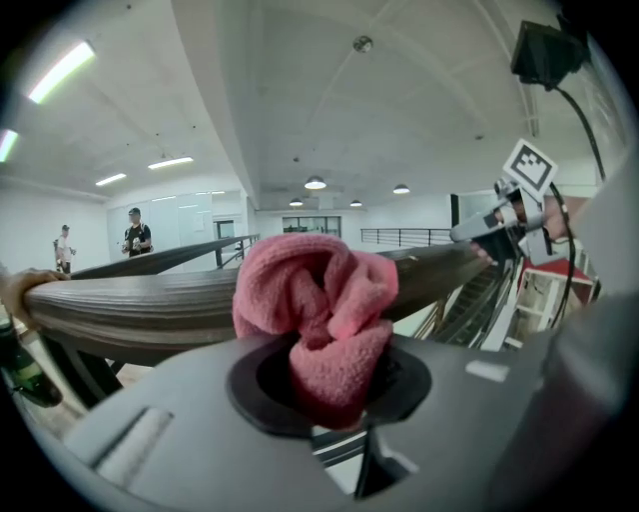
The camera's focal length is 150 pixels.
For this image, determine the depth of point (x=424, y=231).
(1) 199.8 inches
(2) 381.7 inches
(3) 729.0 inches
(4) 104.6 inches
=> 1
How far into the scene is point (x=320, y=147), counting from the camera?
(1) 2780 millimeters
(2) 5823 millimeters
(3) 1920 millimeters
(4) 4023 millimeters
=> 4
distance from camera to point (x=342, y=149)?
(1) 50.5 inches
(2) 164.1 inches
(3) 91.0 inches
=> 2
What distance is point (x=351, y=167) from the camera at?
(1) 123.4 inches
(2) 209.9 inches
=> 2
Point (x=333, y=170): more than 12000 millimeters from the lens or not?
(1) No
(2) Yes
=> 1
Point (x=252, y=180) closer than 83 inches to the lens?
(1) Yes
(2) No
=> 2
